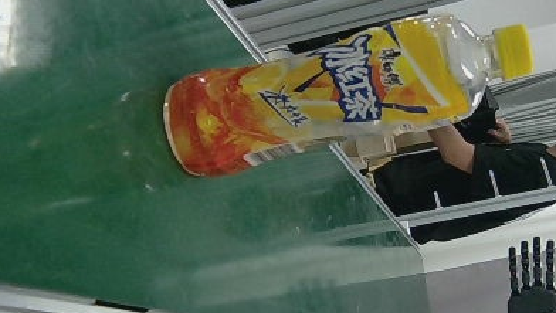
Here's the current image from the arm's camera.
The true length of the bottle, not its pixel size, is 0.2 metres.
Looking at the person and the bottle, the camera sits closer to the bottle.
